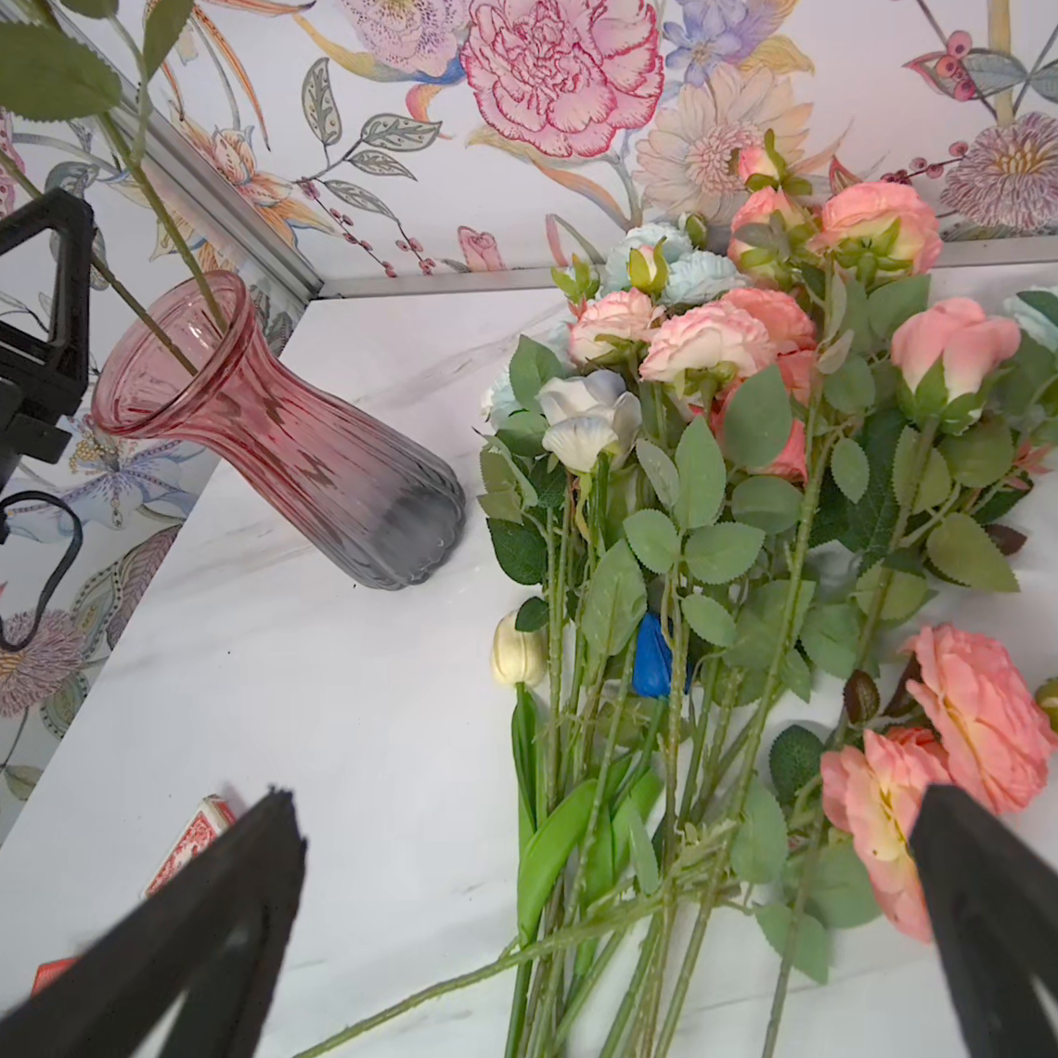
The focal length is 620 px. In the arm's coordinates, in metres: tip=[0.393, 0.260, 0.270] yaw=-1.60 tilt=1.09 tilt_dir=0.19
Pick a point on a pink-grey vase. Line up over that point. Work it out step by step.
Pink-grey vase: at (361, 489)
Spot straight below the gripper: (802, 893)
Error right in the picture ≈ -0.229 m
Error up in the picture ≈ 0.201 m
Picture right, in the arm's axes = (cos(yaw), sin(yaw)) = (cos(-1.60), sin(-1.60)) = (-0.029, -1.000)
Picture up, in the arm's axes = (-sin(yaw), cos(yaw)) = (1.000, -0.029)
Move = error right × picture right + error up × picture up = -0.229 × (-0.029, -1.000) + 0.201 × (1.000, -0.029) = (0.208, 0.223) m
New position = tip + move = (0.393, 0.260) + (0.208, 0.223) = (0.601, 0.483) m
Distance to move = √(0.208² + 0.223²) = 0.305 m
Lined up before the move (within 0.02 m)? 0.305 ≥ 0.02, so no
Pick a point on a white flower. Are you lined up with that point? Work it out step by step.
White flower: at (590, 407)
Spot straight below the gripper: (802, 893)
Error right in the picture ≈ -0.073 m
Error up in the picture ≈ 0.218 m
Picture right, in the arm's axes = (cos(yaw), sin(yaw)) = (cos(-1.60), sin(-1.60)) = (-0.029, -1.000)
Picture up, in the arm's axes = (-sin(yaw), cos(yaw)) = (1.000, -0.029)
Move = error right × picture right + error up × picture up = -0.073 × (-0.029, -1.000) + 0.218 × (1.000, -0.029) = (0.220, 0.067) m
New position = tip + move = (0.393, 0.260) + (0.220, 0.067) = (0.613, 0.327) m
Distance to move = √(0.220² + 0.067²) = 0.230 m
Lined up (within 0.02 m)? 0.230 ≥ 0.02, so no
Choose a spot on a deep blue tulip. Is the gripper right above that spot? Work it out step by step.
Deep blue tulip: at (652, 675)
Spot straight below the gripper: (802, 893)
Error right in the picture ≈ -0.062 m
Error up in the picture ≈ 0.092 m
Picture right, in the arm's axes = (cos(yaw), sin(yaw)) = (cos(-1.60), sin(-1.60)) = (-0.029, -1.000)
Picture up, in the arm's axes = (-sin(yaw), cos(yaw)) = (1.000, -0.029)
Move = error right × picture right + error up × picture up = -0.062 × (-0.029, -1.000) + 0.092 × (1.000, -0.029) = (0.094, 0.059) m
New position = tip + move = (0.393, 0.260) + (0.094, 0.059) = (0.487, 0.319) m
Distance to move = √(0.094² + 0.059²) = 0.111 m
Lined up (within 0.02 m)? 0.111 ≥ 0.02, so no
